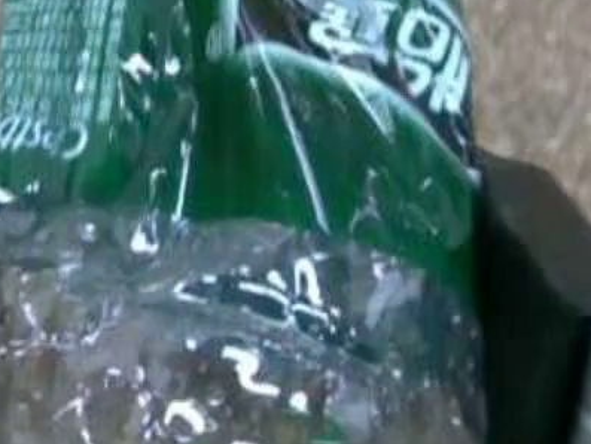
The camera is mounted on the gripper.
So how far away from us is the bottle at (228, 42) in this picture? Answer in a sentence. That's 9.4 cm.
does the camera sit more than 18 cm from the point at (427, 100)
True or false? False
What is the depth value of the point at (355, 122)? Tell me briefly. Close to 9.8 cm.
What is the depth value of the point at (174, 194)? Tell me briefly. Looks like 9.1 cm.
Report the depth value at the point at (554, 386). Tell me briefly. Looks like 9.6 cm.
